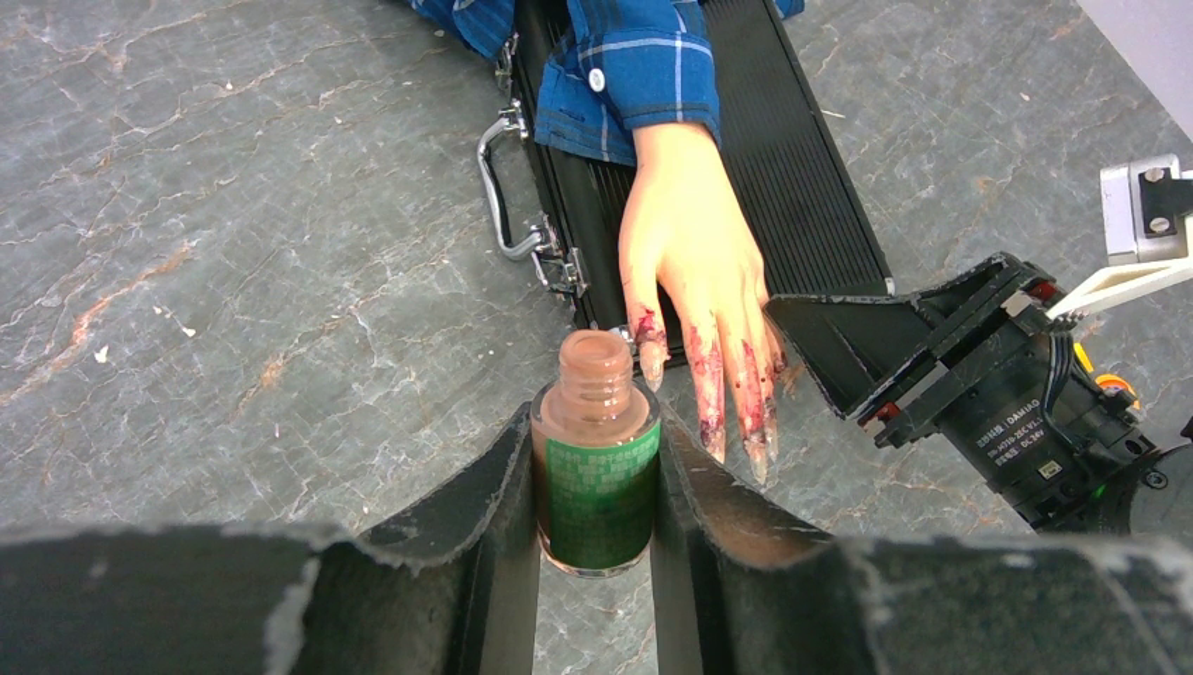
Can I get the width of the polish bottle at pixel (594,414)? 23mm, roughly.
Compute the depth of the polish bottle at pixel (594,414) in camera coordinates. Its depth is about 107mm.
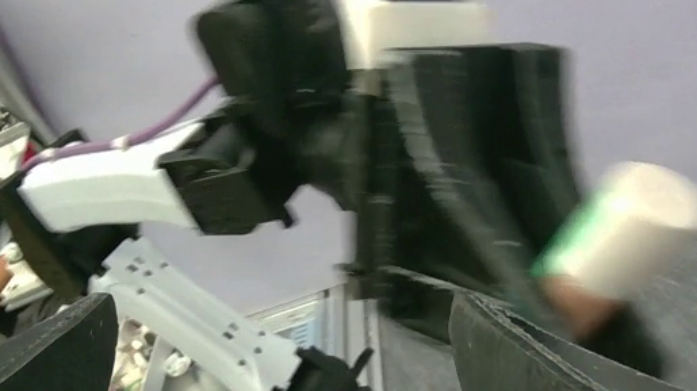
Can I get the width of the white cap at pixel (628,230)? 26mm, roughly.
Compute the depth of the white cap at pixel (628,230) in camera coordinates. Its depth is about 146mm.
